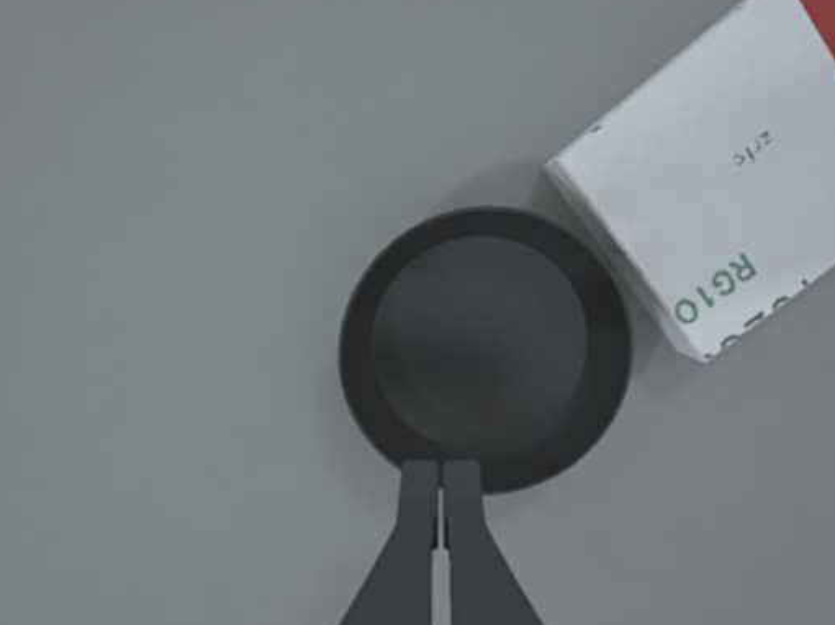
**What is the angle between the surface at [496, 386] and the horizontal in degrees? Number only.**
0

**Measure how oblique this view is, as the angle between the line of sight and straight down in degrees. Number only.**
8

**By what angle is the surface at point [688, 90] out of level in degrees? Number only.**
0

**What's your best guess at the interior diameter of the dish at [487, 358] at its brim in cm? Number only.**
8

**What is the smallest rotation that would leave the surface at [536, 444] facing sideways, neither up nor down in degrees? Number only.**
35

